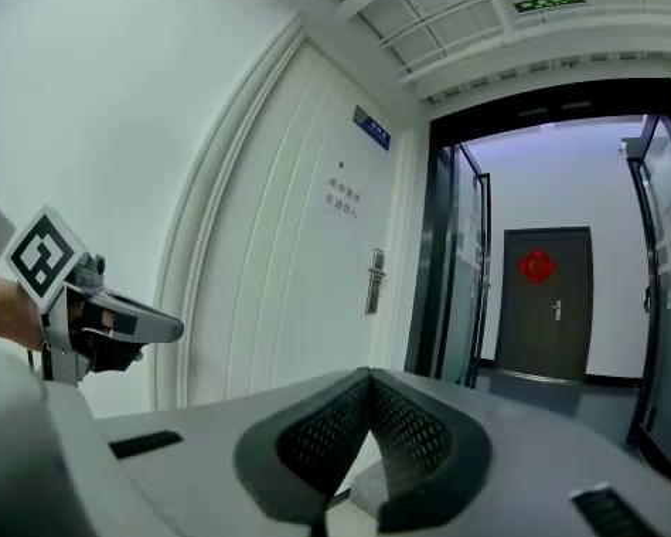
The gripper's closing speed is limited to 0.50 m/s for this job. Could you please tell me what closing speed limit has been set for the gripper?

The gripper's closing speed limit is 0.50 m/s.

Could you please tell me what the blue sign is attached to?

It is on the white door.

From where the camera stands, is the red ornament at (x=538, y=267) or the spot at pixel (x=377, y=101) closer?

spot at pixel (x=377, y=101)

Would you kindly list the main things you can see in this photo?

Doors, a sign, a red decoration, a hand-held device with a marker, gripper jaws.

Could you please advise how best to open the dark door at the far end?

Grasp its handle and turn gently.

